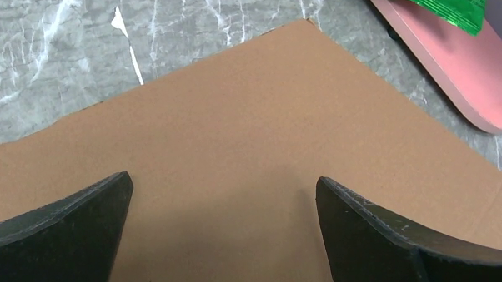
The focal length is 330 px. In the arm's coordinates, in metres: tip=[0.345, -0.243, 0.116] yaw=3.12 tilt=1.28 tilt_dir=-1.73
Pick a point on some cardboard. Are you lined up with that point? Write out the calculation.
Cardboard: pixel (224, 142)
Spot straight below the gripper: (205, 192)
Gap right in the image ≈ 0.010 m
Gap up in the image ≈ 0.029 m
Image right, in the arm's axes = (cos(yaw), sin(yaw)) = (cos(3.12), sin(3.12)) = (-1.000, 0.022)
Image up, in the arm's axes = (-sin(yaw), cos(yaw)) = (-0.022, -1.000)
Move = gap right * image right + gap up * image up = 0.010 * (-1.000, 0.022) + 0.029 * (-0.022, -1.000) = (-0.011, -0.029) m
Goal = tip + move = (0.345, -0.243) + (-0.011, -0.029) = (0.334, -0.272) m
Distance to move = sqrt((-0.011)^2 + (-0.029)^2) = 0.031 m
Lined up (within 0.02 m)? 0.031 >= 0.02, so no
